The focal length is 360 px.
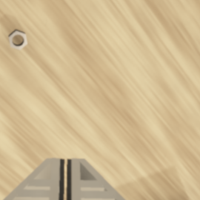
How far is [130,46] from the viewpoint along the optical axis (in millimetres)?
301

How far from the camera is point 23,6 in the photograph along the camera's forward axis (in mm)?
266

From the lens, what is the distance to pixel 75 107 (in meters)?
0.308

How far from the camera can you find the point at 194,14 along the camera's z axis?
12.05 inches

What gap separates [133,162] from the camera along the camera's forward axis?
34.5cm

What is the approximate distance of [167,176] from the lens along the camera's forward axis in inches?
14.24

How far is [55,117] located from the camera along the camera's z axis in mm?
306

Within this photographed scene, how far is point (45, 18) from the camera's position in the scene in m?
0.273

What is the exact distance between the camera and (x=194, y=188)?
37.6 cm
